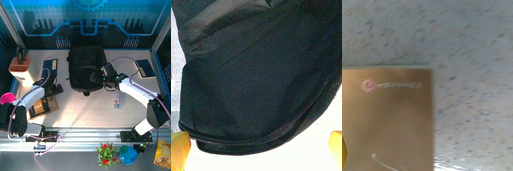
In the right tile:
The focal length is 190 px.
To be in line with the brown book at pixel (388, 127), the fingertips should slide 3 centimeters left.
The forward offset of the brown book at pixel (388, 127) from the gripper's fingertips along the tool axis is 3 centimeters.
